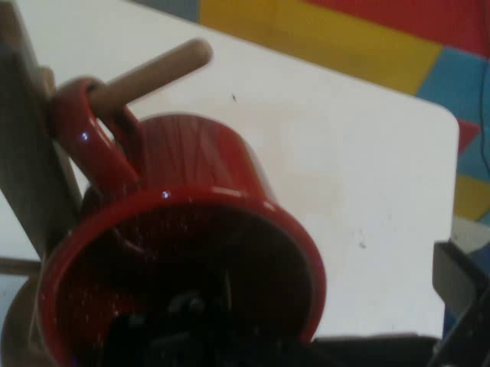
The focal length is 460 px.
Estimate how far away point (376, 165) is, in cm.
53.1
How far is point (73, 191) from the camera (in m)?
0.196
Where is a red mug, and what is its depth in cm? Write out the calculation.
Location: (182, 194)
Opposite edges: (80, 222), (312, 240)
Size in the image = √((312 − 80)² + (240 − 222)²) = 233 px
Actual size ≈ 7.9 cm
Depth = focal length × actual size / size in the image = 460 × 7.9 / 233 = 15.6 cm
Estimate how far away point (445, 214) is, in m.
0.508
